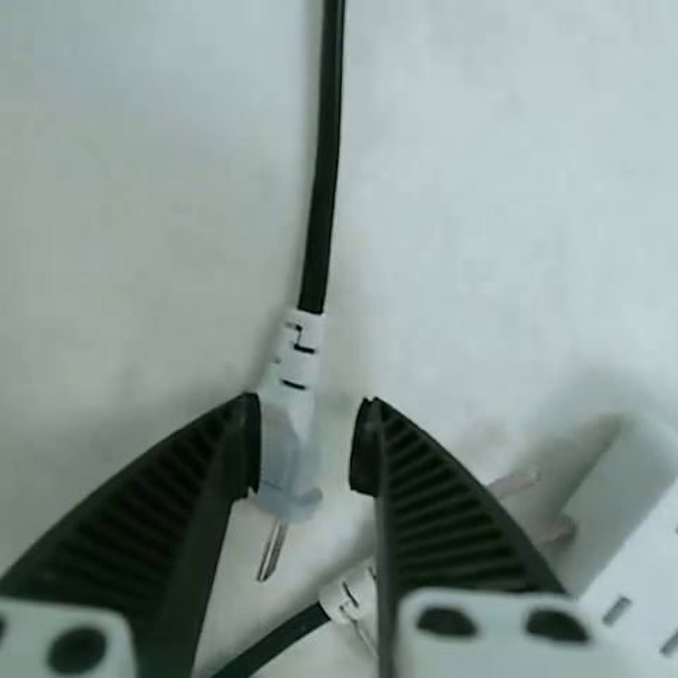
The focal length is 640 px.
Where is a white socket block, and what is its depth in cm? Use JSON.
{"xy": [664, 530], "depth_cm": 12.2}
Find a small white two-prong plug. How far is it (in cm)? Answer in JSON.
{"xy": [290, 425], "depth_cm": 14.0}
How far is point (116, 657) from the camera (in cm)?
7.2
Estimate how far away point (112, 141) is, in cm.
13.0
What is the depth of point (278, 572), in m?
0.157
